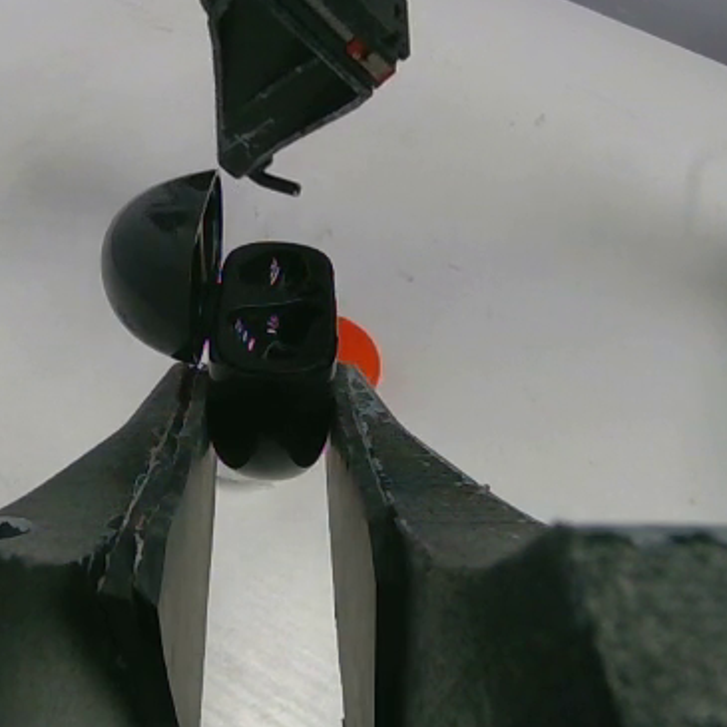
Q: Would the lid go between two walls 0.81 centimetres apart? Return a boolean.
A: False
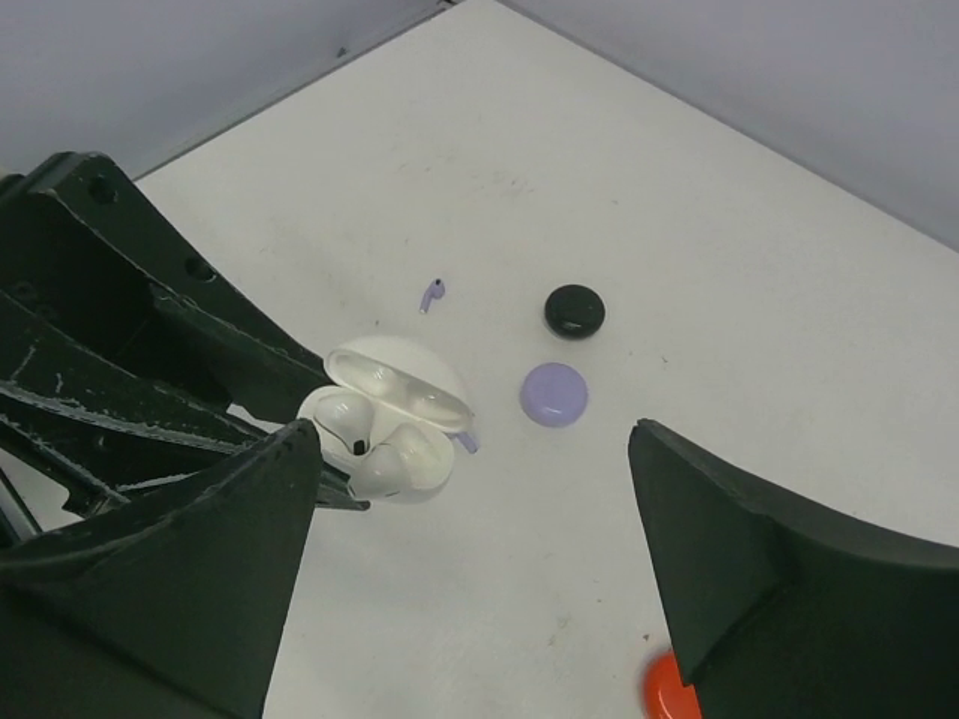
Q: Would the round purple disc go between two walls 9 centimetres apart? Return a boolean.
A: True
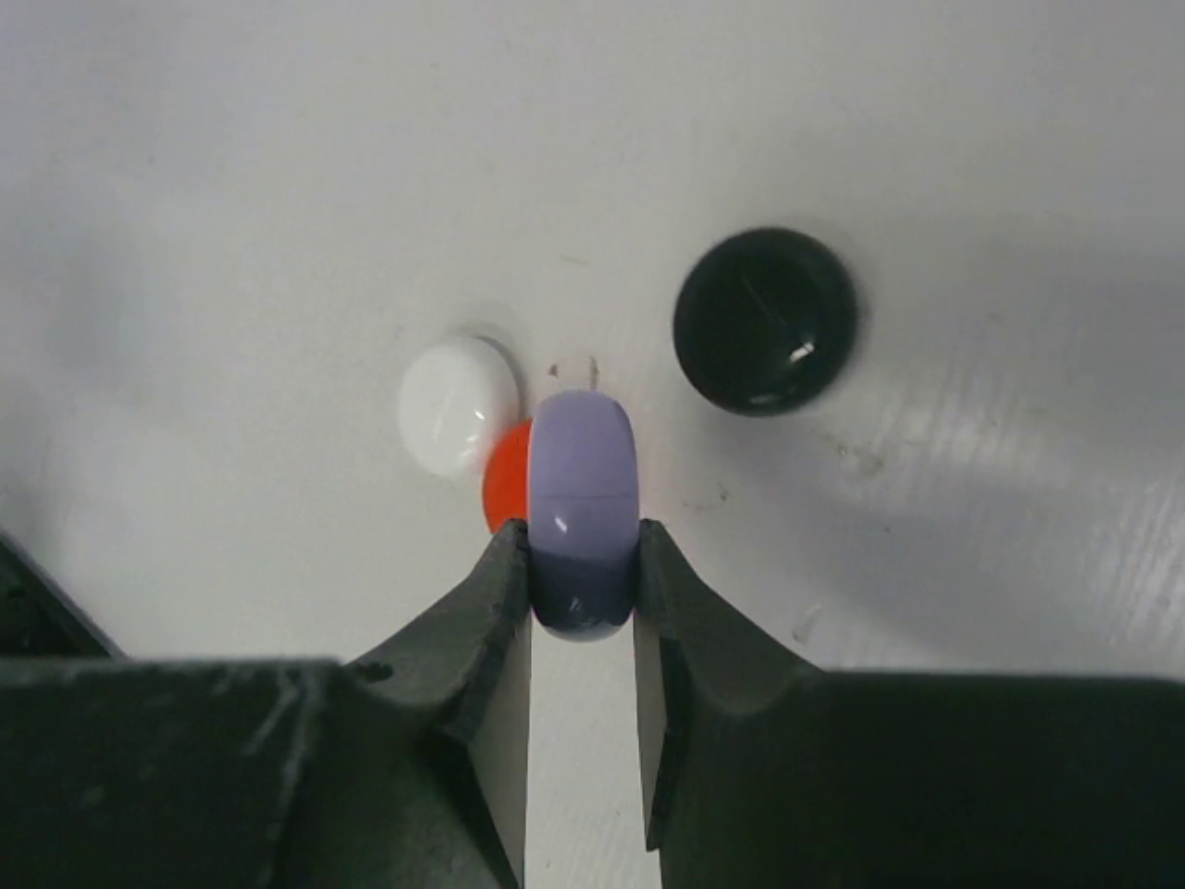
Q: Would the purple earbud go between two walls 3.1 centimetres apart? Return a boolean.
A: True
